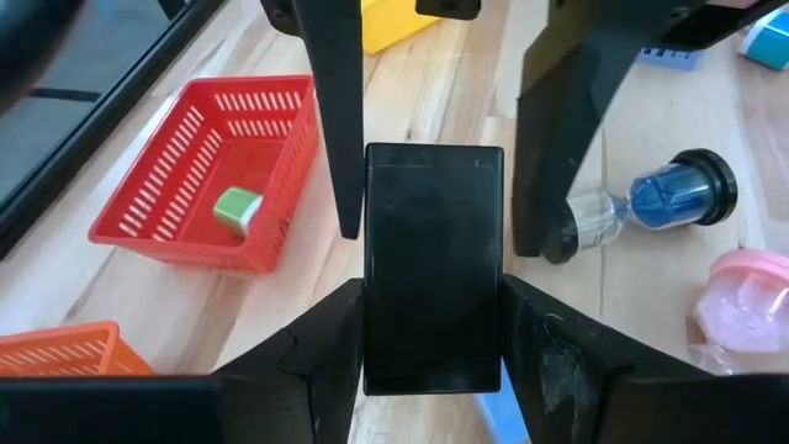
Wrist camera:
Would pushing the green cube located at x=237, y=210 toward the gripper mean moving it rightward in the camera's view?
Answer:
yes
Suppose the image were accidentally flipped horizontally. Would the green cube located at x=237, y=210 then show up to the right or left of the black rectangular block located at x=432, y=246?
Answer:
right
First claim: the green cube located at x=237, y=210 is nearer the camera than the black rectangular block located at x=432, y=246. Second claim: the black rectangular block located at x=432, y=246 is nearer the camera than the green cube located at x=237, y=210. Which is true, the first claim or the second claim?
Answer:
the second claim
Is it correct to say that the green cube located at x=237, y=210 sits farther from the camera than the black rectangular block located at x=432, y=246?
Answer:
yes
